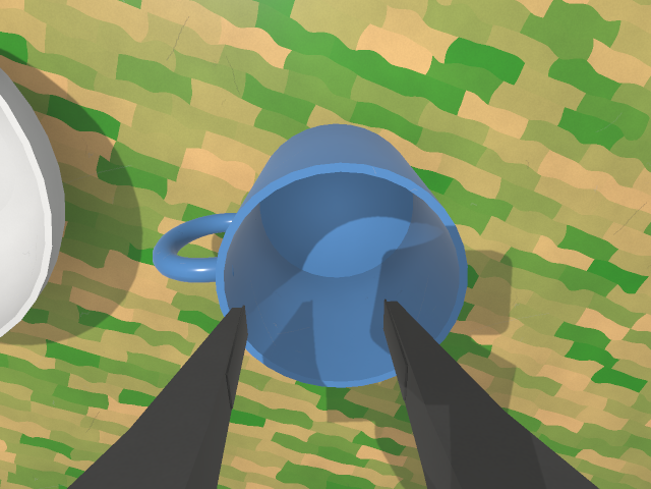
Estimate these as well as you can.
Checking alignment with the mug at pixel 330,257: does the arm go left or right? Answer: right
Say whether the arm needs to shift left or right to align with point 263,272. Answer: left
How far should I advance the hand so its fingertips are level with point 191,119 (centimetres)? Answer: 11.5
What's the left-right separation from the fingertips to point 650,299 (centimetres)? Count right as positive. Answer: 20.8
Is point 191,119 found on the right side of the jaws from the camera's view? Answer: No.
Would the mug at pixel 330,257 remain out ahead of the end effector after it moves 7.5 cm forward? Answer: Yes.
